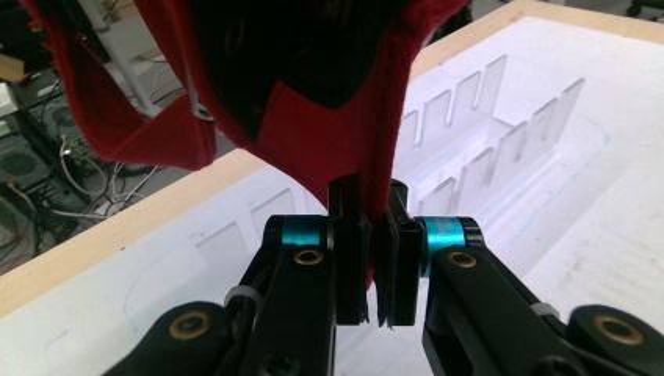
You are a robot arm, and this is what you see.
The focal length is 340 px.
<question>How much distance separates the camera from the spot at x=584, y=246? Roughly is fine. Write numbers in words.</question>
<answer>twenty-four centimetres</answer>
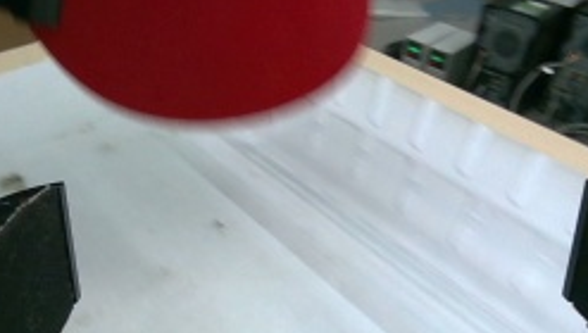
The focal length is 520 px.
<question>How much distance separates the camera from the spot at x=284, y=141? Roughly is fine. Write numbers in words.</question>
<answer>forty centimetres</answer>
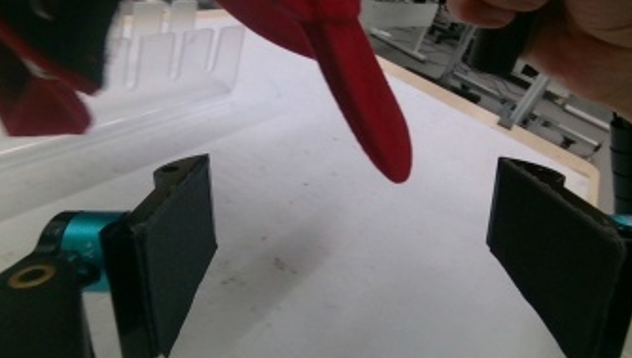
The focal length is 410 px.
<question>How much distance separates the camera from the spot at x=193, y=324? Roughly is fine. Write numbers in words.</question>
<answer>twenty centimetres</answer>
